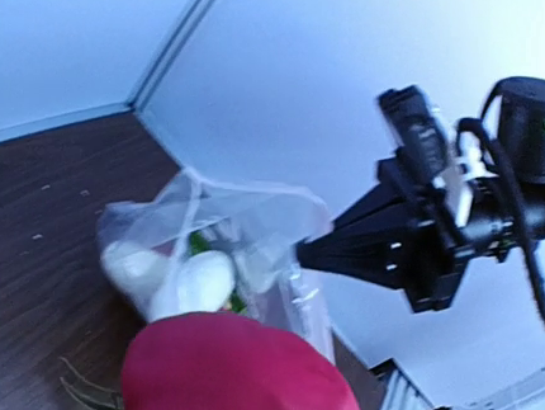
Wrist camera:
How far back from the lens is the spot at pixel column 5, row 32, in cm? approximately 41.5 cm
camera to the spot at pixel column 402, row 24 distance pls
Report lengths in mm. approximately 591 mm
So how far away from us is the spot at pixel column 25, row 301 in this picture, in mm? approximately 403 mm
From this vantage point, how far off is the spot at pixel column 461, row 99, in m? approximately 0.589 m
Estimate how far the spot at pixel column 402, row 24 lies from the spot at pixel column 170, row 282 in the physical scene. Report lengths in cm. approximately 53.2 cm
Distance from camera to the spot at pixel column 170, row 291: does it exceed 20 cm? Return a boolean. true
